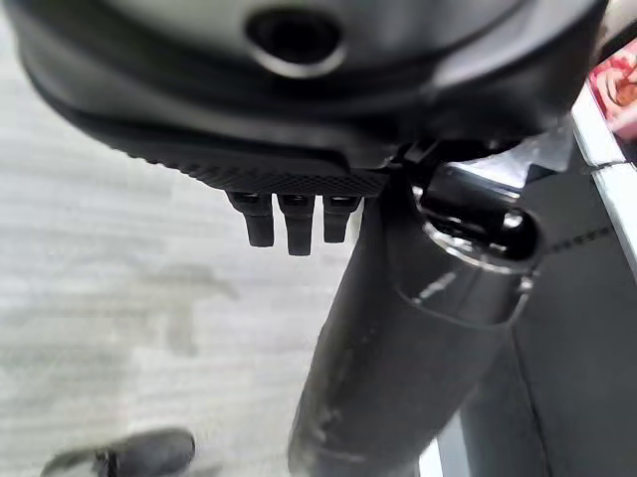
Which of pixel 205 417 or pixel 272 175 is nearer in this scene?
pixel 272 175

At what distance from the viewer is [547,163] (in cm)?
7.8

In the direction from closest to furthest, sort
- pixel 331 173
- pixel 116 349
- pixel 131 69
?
pixel 131 69
pixel 331 173
pixel 116 349

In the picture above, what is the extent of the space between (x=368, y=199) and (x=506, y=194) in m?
0.037

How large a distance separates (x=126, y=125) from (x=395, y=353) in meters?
0.081

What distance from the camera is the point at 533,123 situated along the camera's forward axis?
0.196 ft

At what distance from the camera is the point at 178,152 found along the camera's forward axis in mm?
66

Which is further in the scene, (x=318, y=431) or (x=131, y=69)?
(x=318, y=431)

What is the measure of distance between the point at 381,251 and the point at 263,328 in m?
0.586

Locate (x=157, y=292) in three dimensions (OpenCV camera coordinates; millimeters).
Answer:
(-329, 82, 564)

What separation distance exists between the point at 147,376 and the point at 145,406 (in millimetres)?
49

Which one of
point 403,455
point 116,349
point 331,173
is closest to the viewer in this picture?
point 331,173

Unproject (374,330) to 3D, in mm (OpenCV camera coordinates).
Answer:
(11, 23, 84)

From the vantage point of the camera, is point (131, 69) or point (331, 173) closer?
point (131, 69)

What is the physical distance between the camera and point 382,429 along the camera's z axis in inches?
3.83

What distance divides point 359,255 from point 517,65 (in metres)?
0.057

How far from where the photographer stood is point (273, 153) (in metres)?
0.065

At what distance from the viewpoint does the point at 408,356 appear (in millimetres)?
81

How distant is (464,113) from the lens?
57 millimetres

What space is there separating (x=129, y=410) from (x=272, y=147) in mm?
618

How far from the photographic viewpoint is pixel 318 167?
0.072 meters

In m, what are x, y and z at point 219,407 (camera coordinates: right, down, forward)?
(-0.209, 0.292, 0.553)

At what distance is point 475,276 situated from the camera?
6.6cm
